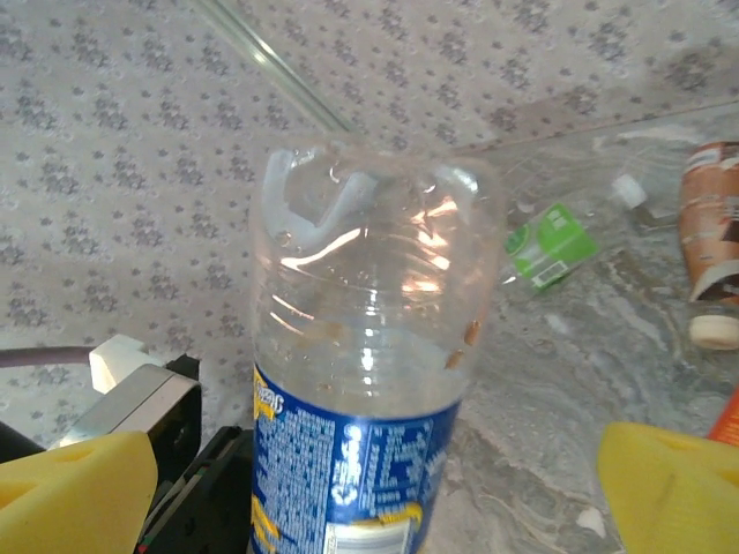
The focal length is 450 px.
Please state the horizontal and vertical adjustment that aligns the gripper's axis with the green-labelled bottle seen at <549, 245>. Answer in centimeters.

Shift 17.5 cm to the right and 8.8 cm down.

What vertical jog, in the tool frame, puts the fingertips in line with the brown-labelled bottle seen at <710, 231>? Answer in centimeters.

The gripper's vertical error to the brown-labelled bottle seen at <710, 231>, expressed in its own frame, is 4.2 cm down.

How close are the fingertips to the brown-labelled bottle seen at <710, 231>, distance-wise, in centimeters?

I'd put it at 36.7 cm.

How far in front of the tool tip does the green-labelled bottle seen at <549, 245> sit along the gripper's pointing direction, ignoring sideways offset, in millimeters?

343 mm more.

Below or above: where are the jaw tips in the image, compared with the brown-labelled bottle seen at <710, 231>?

In the image, the jaw tips are below the brown-labelled bottle seen at <710, 231>.

